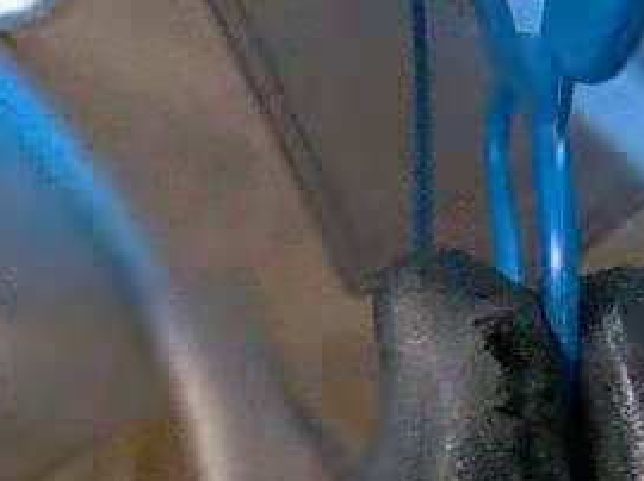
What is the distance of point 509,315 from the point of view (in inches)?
2.94

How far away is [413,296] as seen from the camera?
7.9cm

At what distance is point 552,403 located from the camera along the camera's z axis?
69mm

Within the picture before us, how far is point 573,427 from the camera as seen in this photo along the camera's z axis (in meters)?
0.07

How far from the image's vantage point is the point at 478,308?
7.5 cm

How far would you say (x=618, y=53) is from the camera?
0.08 m

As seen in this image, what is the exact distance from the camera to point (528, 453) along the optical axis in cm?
6.3
